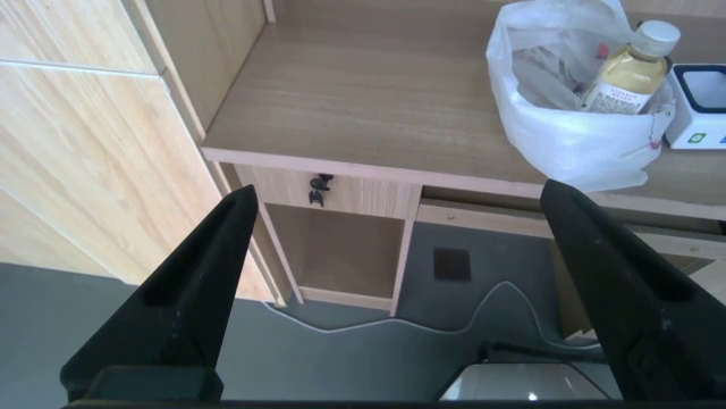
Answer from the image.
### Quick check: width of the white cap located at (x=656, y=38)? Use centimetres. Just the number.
4.0

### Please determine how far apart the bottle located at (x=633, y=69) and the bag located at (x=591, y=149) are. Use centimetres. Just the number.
9.8

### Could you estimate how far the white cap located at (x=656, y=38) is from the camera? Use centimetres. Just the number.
37.9

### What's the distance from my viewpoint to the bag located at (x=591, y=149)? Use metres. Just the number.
0.404

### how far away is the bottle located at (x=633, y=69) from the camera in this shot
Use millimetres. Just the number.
403

